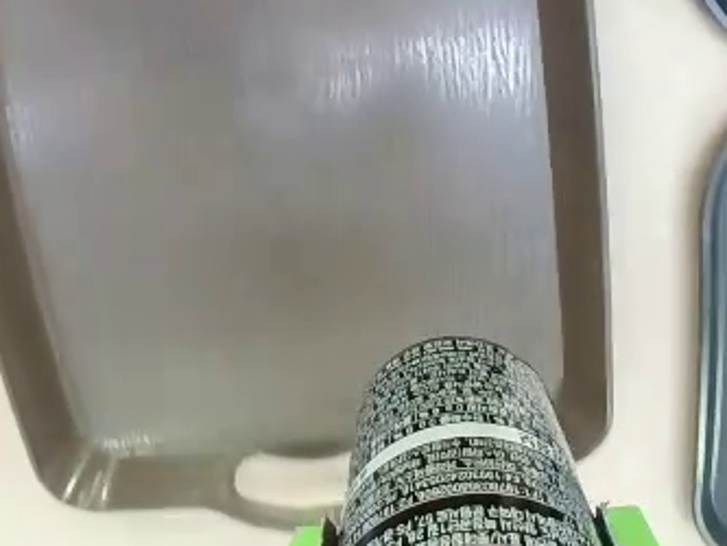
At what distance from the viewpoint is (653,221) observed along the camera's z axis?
365 mm

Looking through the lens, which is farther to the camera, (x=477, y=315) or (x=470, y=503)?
(x=477, y=315)

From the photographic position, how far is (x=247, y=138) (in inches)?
13.24

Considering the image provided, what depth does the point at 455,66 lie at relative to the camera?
334 millimetres

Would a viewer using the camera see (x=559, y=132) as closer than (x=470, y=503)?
No

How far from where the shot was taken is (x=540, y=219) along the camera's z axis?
358mm

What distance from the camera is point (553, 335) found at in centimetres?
37.6

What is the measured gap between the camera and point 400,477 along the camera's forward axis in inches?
5.48

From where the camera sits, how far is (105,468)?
387 mm

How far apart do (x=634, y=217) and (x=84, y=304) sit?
26.4cm

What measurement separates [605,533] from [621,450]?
0.288 metres

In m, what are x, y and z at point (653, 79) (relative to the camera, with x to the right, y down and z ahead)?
(0.134, -0.091, 0.345)

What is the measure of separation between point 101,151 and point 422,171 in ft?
0.468

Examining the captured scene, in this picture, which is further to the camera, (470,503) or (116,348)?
(116,348)

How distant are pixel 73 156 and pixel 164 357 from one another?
0.103m

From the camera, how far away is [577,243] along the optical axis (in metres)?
0.358

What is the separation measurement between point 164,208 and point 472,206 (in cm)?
13.7

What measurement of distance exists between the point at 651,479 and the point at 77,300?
0.315 meters

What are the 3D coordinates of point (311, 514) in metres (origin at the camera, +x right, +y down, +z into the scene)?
(-0.027, 0.123, 0.393)

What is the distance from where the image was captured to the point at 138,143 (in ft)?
1.104

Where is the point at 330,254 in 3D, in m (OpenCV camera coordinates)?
(-0.015, -0.008, 0.356)
